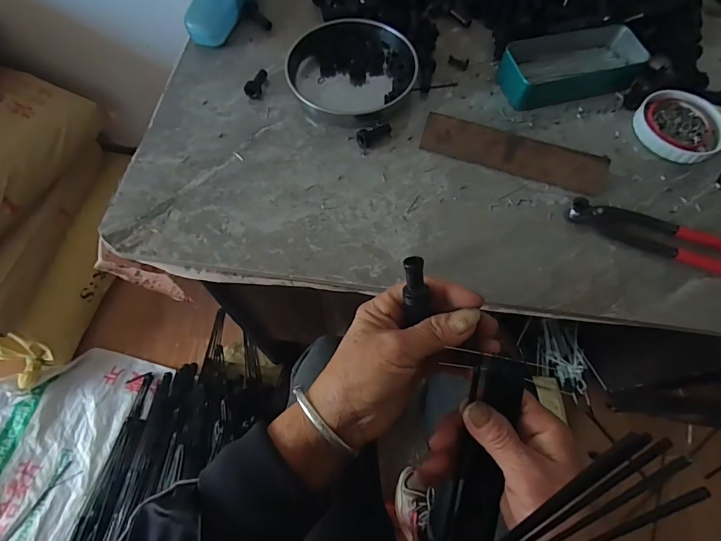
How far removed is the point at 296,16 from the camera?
507 mm

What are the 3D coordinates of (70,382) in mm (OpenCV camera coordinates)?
(-799, 310, 1101)

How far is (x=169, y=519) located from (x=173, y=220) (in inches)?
9.98

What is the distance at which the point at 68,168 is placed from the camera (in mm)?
1007

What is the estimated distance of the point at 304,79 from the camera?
46.5 cm

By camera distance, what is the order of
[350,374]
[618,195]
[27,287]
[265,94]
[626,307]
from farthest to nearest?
[27,287] → [265,94] → [618,195] → [626,307] → [350,374]

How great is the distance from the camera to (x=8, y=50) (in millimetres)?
980

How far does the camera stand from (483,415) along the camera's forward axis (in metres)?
0.265

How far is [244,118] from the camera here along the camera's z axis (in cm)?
43.8

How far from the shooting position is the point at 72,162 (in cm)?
103.0

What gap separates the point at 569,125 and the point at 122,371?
119.5 centimetres

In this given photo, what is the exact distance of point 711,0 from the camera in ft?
1.801

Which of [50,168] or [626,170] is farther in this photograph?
[50,168]

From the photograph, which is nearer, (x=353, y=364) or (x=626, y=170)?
(x=353, y=364)

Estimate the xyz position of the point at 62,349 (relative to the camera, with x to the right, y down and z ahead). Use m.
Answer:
(-0.793, 0.209, 1.063)

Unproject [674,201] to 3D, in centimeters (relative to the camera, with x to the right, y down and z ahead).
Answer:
(31.8, -7.0, 40.3)

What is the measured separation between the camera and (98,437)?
1.029m

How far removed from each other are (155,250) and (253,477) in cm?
23.3

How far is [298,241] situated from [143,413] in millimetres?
937

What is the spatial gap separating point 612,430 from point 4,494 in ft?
5.138

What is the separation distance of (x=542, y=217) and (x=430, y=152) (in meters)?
0.131

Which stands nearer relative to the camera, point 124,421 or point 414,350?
point 414,350

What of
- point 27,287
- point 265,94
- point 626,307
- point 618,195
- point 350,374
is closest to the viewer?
point 350,374
